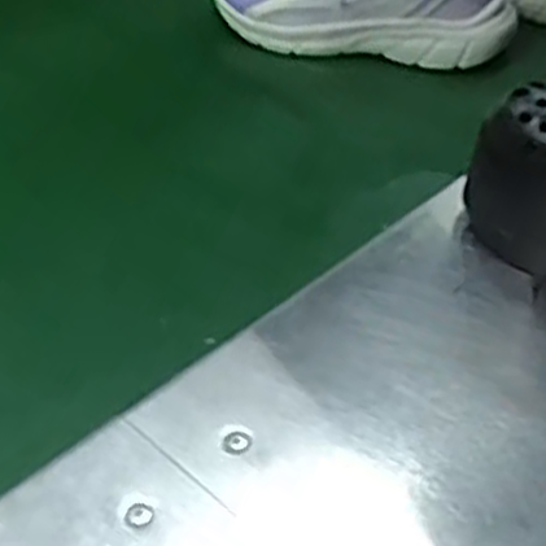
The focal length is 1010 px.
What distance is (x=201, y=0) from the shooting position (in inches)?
34.39

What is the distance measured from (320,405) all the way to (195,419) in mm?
66

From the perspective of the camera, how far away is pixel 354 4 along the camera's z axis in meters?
0.785

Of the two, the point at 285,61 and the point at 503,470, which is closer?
the point at 503,470

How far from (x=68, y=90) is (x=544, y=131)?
0.457 metres

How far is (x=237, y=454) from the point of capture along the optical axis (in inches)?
19.65

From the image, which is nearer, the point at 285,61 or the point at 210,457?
the point at 210,457

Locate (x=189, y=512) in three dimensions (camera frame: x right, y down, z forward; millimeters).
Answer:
(-39, 114, 472)

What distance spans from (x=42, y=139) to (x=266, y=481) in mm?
491

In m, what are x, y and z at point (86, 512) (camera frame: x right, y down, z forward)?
(-0.089, 0.114, 0.475)

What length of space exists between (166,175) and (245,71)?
0.132 metres

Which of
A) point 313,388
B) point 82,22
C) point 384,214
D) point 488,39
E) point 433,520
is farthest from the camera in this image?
point 82,22

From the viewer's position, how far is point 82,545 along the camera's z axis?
462 millimetres

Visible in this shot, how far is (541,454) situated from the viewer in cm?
48.1

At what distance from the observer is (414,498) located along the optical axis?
0.468 metres

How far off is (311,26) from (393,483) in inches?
17.83

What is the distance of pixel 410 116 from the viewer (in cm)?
82.2

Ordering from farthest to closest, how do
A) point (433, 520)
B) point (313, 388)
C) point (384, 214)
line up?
point (384, 214), point (313, 388), point (433, 520)

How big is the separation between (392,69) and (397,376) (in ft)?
1.193

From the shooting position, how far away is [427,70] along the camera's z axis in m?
0.815

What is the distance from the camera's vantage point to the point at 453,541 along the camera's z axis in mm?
453

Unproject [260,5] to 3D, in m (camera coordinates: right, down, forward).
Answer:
(-0.011, -0.219, 0.835)
